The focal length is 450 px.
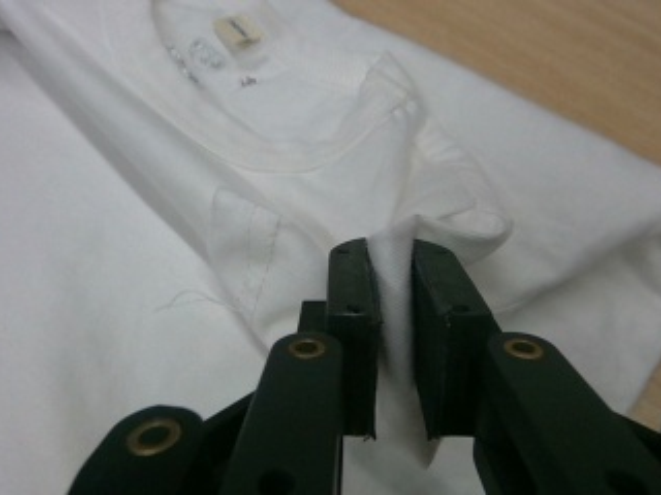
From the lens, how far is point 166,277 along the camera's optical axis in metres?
0.14

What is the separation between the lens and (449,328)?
7.2 cm

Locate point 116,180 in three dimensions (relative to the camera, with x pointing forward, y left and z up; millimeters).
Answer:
(165, 77, 24)

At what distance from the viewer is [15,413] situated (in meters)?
0.13

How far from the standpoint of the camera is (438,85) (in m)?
0.18

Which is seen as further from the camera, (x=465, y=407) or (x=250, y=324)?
(x=250, y=324)

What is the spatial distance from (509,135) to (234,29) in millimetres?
117

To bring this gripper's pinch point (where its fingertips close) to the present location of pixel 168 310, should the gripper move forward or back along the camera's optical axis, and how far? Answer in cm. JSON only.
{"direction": "forward", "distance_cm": 2.9}

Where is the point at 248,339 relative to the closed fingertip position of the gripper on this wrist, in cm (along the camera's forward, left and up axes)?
(0.7, 3.5, -1.8)

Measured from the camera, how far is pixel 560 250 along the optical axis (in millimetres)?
124

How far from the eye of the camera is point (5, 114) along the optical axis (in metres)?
0.18

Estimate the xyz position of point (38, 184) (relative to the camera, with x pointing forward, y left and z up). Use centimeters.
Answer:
(16.8, 10.7, 2.3)

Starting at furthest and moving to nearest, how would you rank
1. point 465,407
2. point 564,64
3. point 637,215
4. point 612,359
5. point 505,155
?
point 564,64, point 505,155, point 637,215, point 612,359, point 465,407

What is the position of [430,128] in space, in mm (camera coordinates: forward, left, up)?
(165, -37, 44)

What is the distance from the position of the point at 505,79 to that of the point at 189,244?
5.51 inches

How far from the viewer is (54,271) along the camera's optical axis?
0.501ft

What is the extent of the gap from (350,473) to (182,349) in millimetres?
65

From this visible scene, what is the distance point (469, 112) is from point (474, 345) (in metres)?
0.12

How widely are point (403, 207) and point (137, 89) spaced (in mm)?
113

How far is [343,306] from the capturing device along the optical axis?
7.7cm

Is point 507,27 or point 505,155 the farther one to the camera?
point 507,27

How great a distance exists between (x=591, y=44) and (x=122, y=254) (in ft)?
0.67

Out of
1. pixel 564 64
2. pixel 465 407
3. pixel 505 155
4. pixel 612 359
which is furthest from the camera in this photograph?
pixel 564 64

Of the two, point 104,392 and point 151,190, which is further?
point 151,190

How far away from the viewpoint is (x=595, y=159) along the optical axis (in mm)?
150

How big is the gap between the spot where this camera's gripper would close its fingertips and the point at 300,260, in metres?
0.02

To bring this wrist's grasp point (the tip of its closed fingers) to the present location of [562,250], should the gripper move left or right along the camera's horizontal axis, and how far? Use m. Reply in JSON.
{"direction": "right", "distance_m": 0.052}
